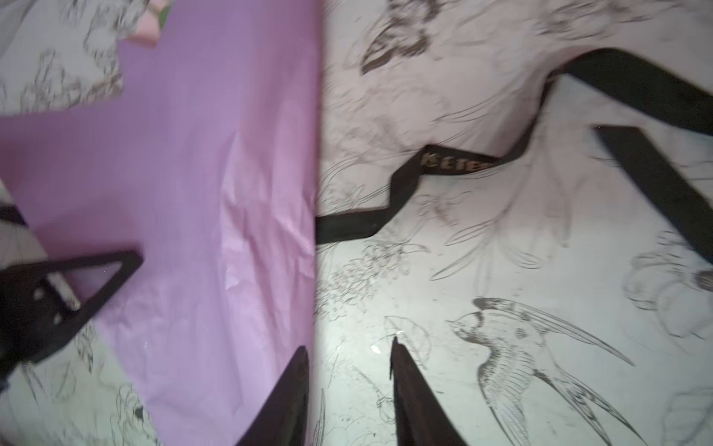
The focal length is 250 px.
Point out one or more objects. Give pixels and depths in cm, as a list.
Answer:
- black ribbon [405,184]: 20.0 cm

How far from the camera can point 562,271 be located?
0.187 m

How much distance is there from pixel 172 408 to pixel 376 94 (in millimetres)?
360

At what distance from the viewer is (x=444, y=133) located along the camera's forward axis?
0.207 metres

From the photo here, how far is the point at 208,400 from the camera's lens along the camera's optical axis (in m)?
0.252

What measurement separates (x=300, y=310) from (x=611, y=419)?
0.245 m

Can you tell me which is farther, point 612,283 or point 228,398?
point 228,398

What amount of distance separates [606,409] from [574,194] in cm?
14.6

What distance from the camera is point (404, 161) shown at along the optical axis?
0.701 feet

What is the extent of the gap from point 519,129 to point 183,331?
0.353 meters

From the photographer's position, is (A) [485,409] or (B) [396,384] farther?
(A) [485,409]

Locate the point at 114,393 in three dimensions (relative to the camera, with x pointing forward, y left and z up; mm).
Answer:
(288, 270, -190)

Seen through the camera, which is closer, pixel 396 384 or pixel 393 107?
pixel 396 384

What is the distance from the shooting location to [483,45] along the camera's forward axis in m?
0.200

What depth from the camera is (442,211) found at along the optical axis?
0.207 m

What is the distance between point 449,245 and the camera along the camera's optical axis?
205 mm

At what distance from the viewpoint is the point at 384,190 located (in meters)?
0.218

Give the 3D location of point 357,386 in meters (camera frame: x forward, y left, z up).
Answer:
(0.222, -0.007, -0.141)
